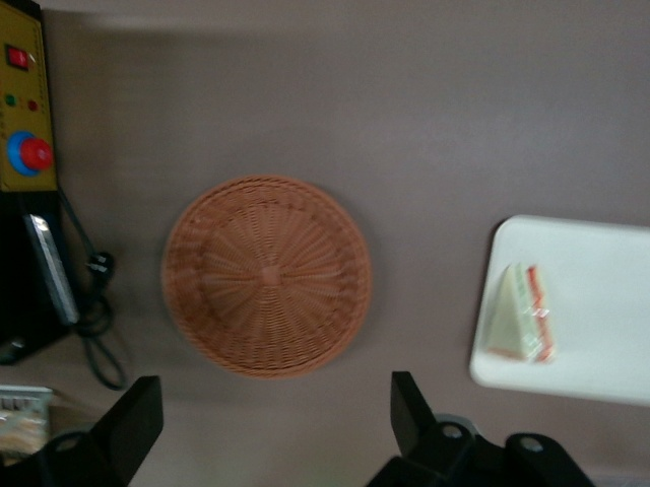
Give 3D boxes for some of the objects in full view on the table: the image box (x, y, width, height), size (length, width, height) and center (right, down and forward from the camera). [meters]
brown wicker basket: [162, 176, 210, 202]; [0.285, 0.284, 0.055]; [-0.080, 0.048, 0.581] m

